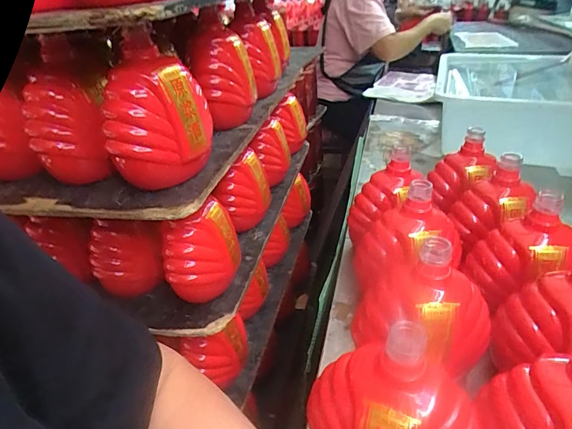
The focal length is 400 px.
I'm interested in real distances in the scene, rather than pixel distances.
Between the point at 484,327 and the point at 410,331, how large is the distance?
149 millimetres

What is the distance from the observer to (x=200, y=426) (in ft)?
0.93

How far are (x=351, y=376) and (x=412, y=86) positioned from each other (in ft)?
3.35

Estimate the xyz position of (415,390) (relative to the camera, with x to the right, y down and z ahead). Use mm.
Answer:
(88, 120, 270)

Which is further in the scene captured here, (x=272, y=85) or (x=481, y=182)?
(x=272, y=85)

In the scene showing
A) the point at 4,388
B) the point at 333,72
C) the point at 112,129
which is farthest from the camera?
the point at 333,72

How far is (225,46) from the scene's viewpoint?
0.50 metres

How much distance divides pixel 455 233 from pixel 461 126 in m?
0.42

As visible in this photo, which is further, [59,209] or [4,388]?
[59,209]

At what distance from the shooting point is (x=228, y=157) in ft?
1.58

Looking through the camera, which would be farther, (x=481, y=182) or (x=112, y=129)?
(x=481, y=182)

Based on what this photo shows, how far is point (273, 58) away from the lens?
0.64 metres

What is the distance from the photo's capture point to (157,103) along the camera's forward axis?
14.98 inches

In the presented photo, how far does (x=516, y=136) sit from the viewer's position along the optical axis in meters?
0.80

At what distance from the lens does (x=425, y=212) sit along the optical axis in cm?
45.8

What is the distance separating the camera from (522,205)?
1.646 ft

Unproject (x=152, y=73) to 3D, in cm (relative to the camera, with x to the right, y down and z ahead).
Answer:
(-12.6, -13.2, 37.4)

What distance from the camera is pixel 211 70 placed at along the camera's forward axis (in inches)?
20.03

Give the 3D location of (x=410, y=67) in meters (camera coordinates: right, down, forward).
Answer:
(0.360, -0.424, 1.149)

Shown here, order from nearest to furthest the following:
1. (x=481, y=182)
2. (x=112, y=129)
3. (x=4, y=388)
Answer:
1. (x=4, y=388)
2. (x=112, y=129)
3. (x=481, y=182)

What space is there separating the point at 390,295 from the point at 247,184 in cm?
30.2

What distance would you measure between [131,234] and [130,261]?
3.7cm

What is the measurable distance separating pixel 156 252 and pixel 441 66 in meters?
0.86
